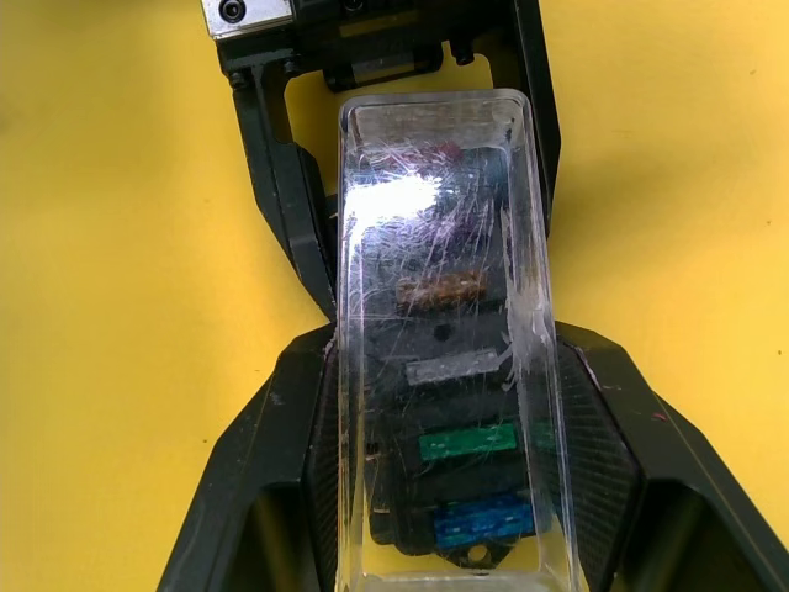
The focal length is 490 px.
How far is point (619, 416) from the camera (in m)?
0.065
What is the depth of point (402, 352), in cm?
8.8
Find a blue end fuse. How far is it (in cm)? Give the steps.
Location: (502, 517)
Edges: (434, 529), (532, 512)
Span in pixels = √((532 − 434)² + (529 − 512)²) = 99 px
Physical span ≈ 1.7 cm
Depth = focal length × physical span ÷ span in pixels = 490 × 1.7 ÷ 99 = 8.4 cm
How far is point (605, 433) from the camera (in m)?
0.065
